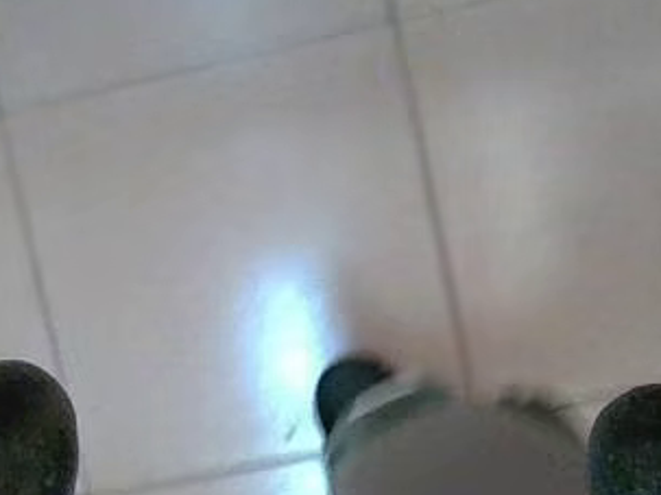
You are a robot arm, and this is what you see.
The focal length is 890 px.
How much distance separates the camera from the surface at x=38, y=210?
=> 621 millimeters
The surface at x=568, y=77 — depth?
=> 623 millimeters
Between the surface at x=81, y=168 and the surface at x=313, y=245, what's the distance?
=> 172 millimeters
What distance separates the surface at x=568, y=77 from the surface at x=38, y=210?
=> 379 millimeters
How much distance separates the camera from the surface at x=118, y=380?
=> 623 millimeters
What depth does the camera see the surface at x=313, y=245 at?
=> 622 millimeters
